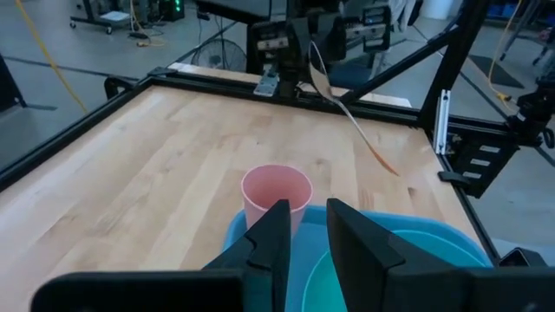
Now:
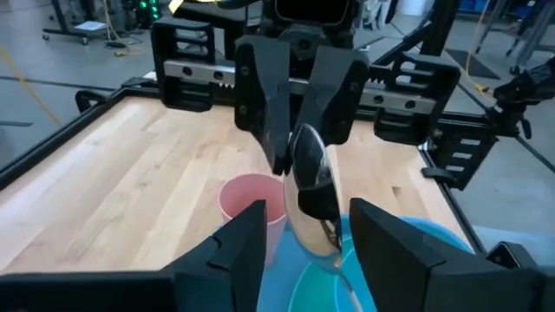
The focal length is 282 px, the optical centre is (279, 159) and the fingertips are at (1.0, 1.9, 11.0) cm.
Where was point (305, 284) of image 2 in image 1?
[320, 274]
